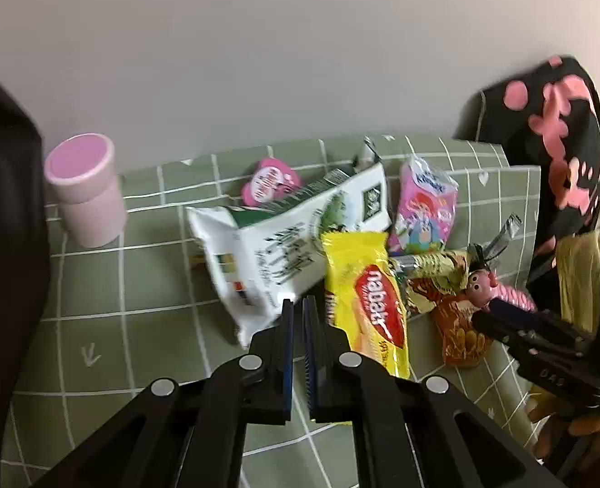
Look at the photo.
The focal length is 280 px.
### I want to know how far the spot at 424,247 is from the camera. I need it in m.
approximately 0.231 m

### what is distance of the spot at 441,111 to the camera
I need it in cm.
approximately 26.3 cm

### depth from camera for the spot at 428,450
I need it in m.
approximately 0.049 m

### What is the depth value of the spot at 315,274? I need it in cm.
approximately 17.6 cm

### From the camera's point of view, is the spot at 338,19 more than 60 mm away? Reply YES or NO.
YES

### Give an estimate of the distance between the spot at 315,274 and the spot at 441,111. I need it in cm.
approximately 24.4 cm

